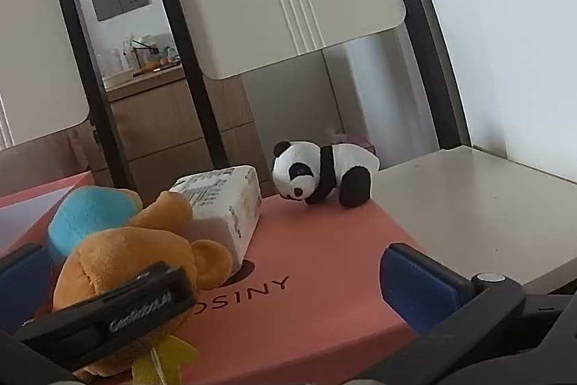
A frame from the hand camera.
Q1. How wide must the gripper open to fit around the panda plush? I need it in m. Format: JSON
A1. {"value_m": 0.06}

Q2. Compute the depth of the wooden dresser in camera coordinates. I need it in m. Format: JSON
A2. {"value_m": 1.15}

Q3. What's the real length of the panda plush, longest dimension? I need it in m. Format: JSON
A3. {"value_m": 0.10}

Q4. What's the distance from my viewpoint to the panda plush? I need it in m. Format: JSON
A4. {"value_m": 0.49}

